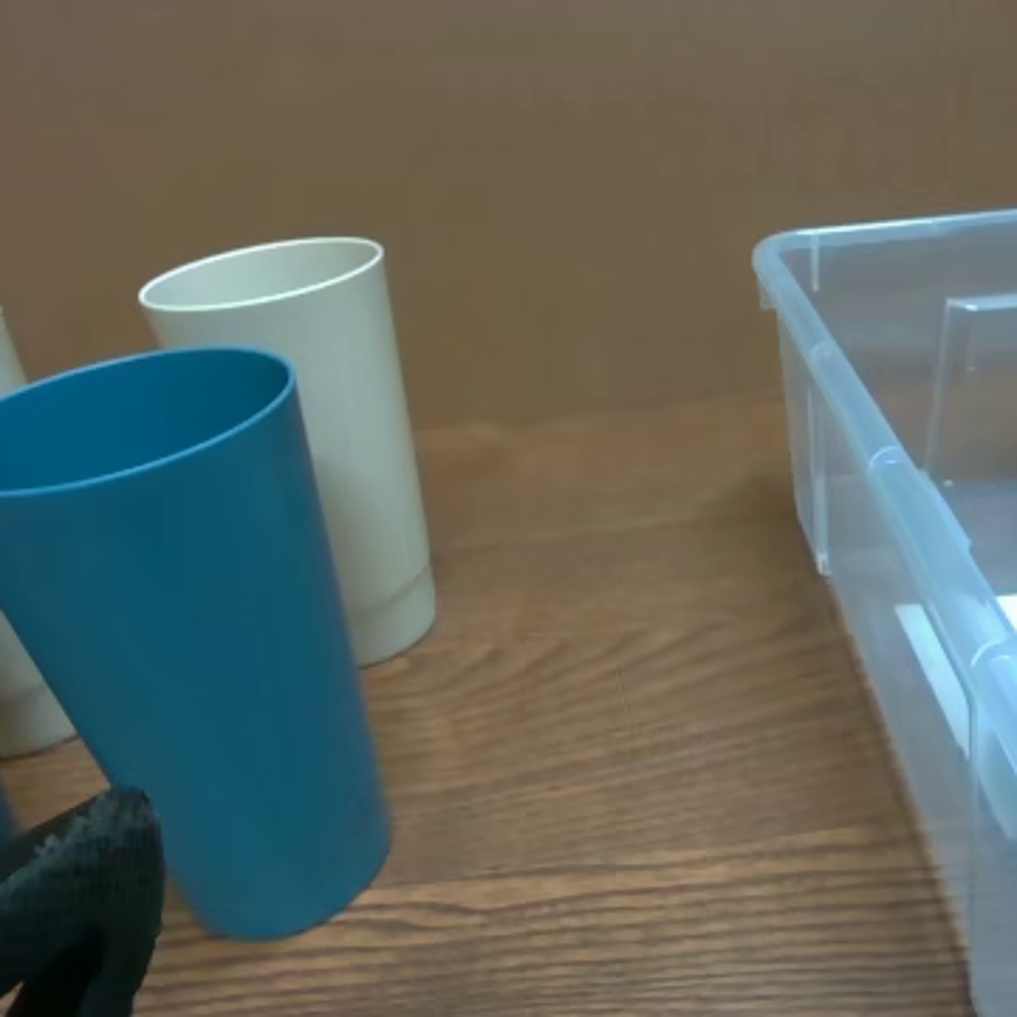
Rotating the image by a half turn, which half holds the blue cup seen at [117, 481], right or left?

right

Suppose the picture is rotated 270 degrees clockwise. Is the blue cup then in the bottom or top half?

bottom

